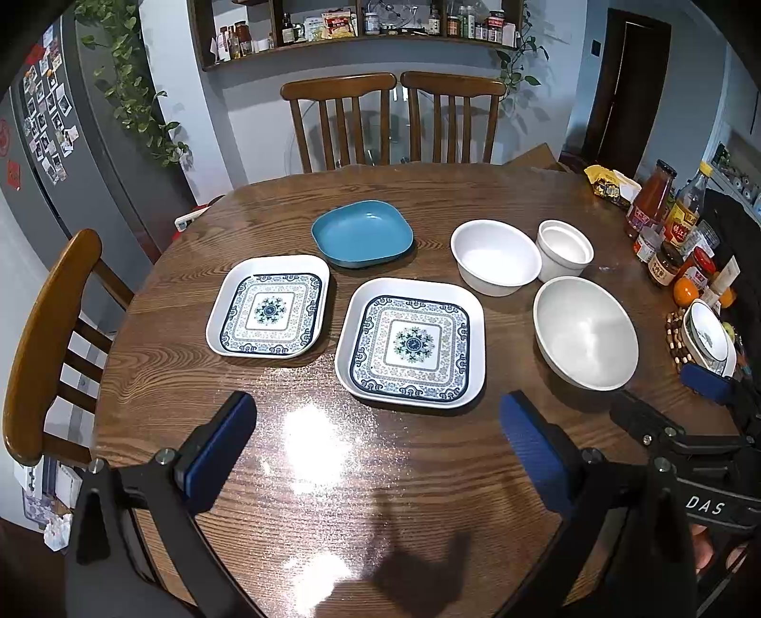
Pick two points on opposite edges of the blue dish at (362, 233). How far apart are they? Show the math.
Actual size: about 12.9 cm
Edge pixels: (319, 248), (407, 221)
Size in pixels = sqrt((407 - 319)^2 + (248 - 221)^2) = 92 px
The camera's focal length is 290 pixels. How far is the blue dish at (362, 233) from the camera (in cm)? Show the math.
Depth = focal length * actual size / size in pixels = 290 * 12.9 / 92 = 40.7 cm
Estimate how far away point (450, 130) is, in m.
1.031
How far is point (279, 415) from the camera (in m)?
0.262
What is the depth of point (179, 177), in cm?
102.4
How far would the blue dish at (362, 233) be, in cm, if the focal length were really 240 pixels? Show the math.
Depth = focal length * actual size / size in pixels = 240 * 12.9 / 92 = 33.7 cm
